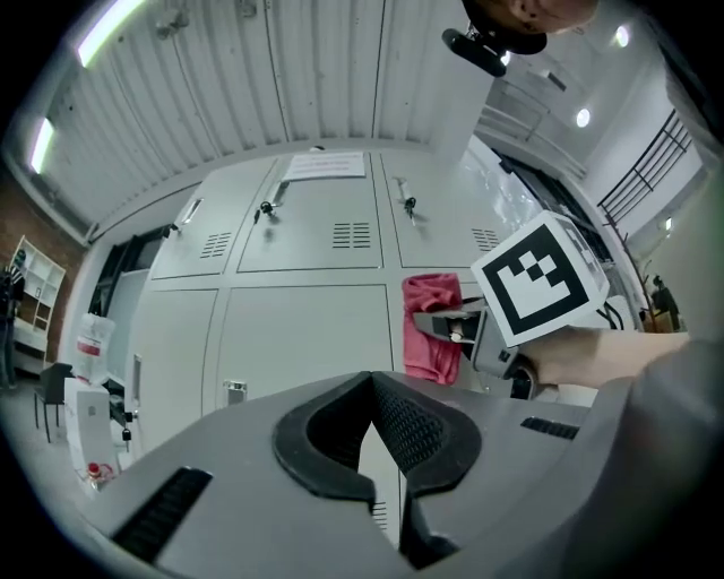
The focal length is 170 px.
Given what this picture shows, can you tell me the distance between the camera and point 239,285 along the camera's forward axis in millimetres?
251

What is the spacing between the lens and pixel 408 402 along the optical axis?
0.071m

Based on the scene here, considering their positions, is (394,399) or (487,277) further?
(487,277)

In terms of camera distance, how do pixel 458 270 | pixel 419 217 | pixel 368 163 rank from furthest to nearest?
1. pixel 368 163
2. pixel 419 217
3. pixel 458 270

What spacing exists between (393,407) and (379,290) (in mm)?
190

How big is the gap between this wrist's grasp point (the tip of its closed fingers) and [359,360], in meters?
0.116

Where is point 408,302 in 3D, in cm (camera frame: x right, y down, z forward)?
(5.2, 1.7, 20.1)

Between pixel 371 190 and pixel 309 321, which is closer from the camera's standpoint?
pixel 309 321

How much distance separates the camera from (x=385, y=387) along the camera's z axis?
0.089m

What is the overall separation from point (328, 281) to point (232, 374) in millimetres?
203

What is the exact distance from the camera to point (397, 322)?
0.240 meters

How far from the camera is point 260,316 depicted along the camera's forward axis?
232mm

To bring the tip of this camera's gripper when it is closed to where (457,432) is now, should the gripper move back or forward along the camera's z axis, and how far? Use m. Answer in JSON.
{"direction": "back", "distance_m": 0.064}

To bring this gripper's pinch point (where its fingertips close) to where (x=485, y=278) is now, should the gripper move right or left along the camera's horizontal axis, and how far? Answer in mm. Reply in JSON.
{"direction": "right", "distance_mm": 76}

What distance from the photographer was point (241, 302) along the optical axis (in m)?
0.239

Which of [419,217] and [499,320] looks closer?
[499,320]

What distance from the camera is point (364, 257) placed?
0.930 feet

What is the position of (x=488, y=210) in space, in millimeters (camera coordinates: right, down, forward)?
(315, -201, 363)

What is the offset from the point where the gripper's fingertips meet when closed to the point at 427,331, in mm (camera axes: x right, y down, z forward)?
(62, -3, 77)

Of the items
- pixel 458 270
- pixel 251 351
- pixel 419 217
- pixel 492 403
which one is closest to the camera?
pixel 492 403

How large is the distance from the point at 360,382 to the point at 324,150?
61.6 cm

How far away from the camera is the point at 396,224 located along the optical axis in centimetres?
31.9

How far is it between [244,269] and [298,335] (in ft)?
0.522

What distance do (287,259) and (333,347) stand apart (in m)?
0.167

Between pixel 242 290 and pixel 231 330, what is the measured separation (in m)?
0.069

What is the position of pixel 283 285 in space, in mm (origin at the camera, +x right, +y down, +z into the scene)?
(-131, -5, 255)

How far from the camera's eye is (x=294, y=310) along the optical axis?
240 mm
